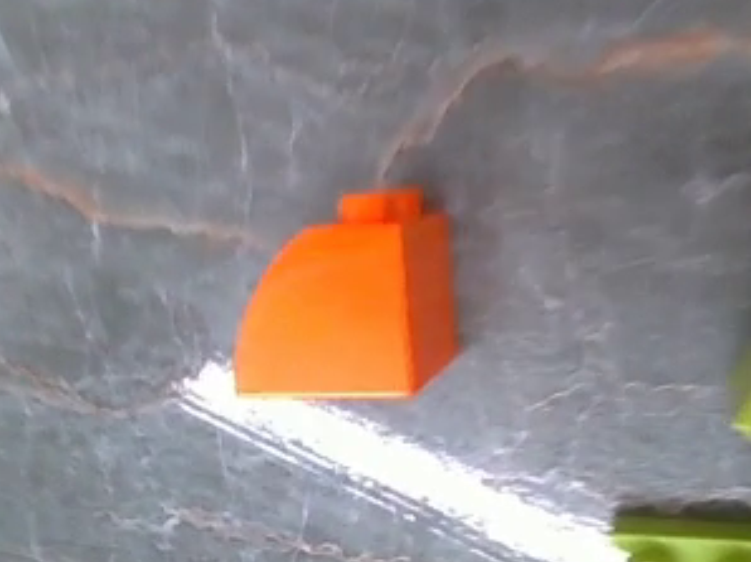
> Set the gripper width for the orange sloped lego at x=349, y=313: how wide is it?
Approx. 1.4 inches
